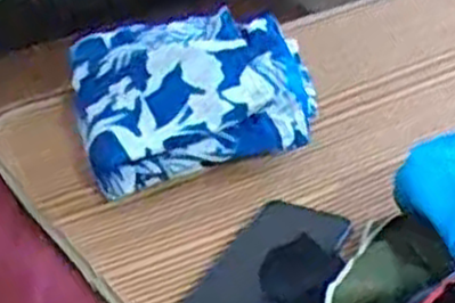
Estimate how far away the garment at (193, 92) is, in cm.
83.2
